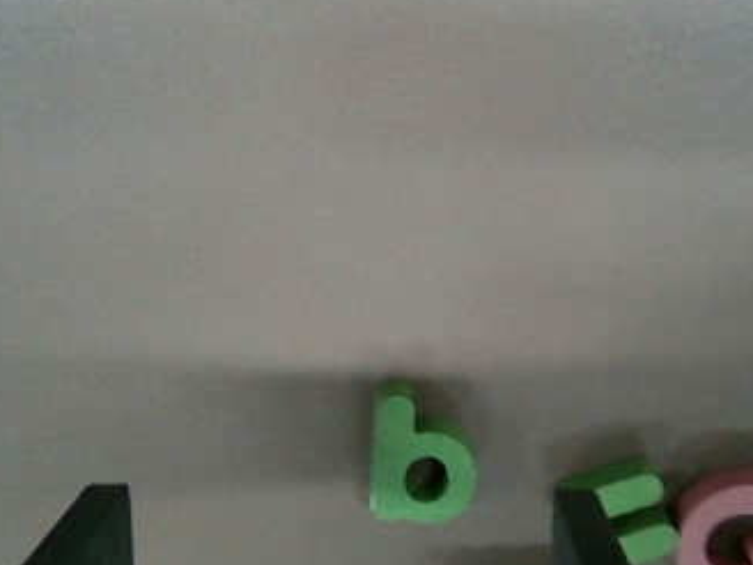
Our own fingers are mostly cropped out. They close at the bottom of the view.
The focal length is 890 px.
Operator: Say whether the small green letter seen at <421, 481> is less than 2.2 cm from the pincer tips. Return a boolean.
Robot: False
